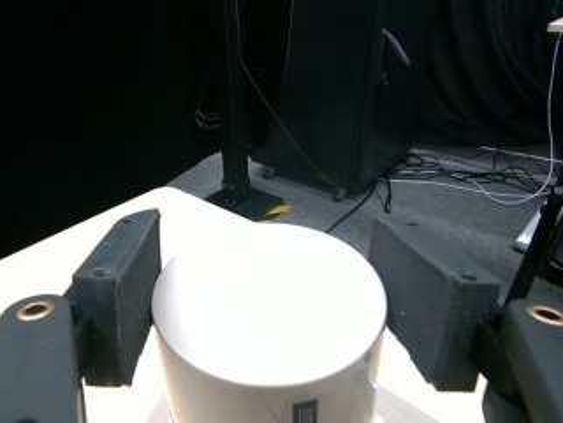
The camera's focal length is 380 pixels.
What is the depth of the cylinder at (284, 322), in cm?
7.0
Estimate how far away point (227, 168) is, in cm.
162.9
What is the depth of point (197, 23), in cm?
144.1
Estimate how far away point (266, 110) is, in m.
1.722
